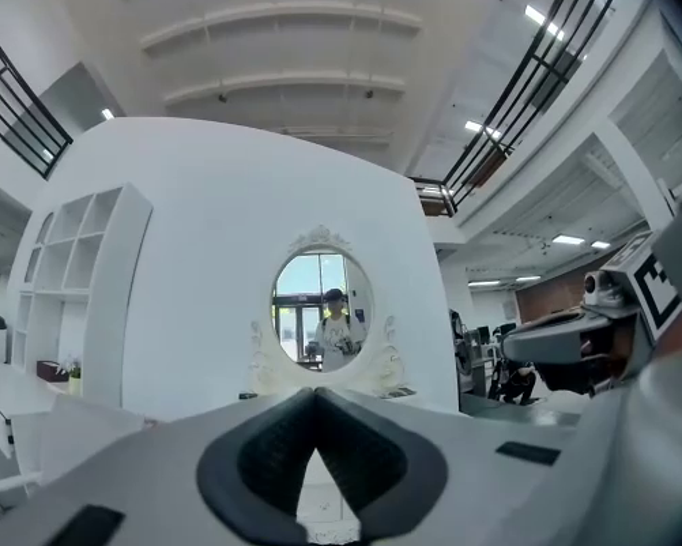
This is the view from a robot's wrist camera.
The surface at (204,219) is further than the surface at (153,388) by how much, in inches? Answer: 12.6
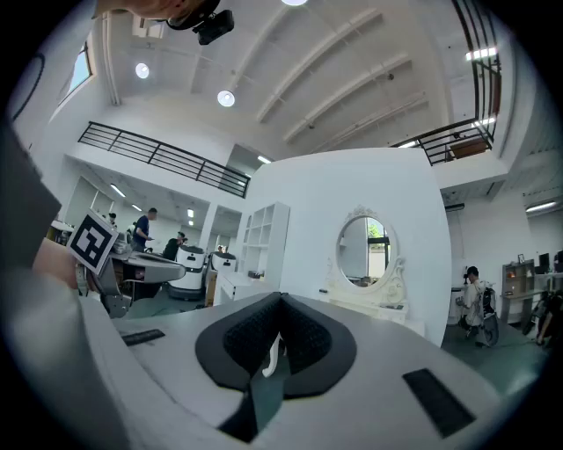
The surface at (169,174) is further than the surface at (331,179) by how much, in inches? Answer: 53.4
